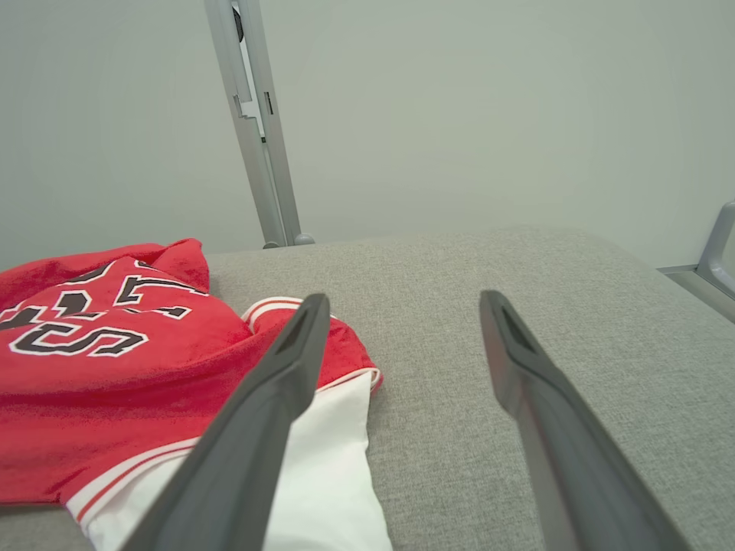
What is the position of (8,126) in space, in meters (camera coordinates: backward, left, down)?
(-0.619, 0.581, -0.242)

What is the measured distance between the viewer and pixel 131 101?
0.615 metres

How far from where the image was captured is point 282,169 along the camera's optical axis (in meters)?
0.699

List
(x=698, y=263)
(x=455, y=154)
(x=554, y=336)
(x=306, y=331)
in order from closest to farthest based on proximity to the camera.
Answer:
1. (x=306, y=331)
2. (x=554, y=336)
3. (x=455, y=154)
4. (x=698, y=263)

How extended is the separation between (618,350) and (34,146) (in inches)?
34.08

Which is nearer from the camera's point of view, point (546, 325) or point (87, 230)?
point (546, 325)

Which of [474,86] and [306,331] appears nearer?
[306,331]

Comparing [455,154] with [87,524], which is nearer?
[87,524]

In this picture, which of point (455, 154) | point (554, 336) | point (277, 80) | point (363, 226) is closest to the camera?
point (554, 336)

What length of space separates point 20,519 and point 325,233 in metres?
0.622

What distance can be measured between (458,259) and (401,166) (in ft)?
1.228

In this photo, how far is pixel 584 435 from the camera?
6.5cm

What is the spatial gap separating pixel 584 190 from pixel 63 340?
2.726ft

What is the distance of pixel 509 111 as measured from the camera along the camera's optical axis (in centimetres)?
65.9

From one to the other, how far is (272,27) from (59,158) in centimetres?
42.2

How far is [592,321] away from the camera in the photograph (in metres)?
0.283

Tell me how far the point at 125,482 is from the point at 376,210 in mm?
625

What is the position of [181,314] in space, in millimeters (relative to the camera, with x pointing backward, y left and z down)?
(-243, 116, 25)

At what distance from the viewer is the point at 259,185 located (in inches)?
27.69

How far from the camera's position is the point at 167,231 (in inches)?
28.69

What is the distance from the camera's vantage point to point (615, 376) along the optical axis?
0.770 ft

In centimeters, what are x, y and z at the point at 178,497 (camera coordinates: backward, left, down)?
(-5.7, 2.8, 3.3)

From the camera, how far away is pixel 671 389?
0.223 m
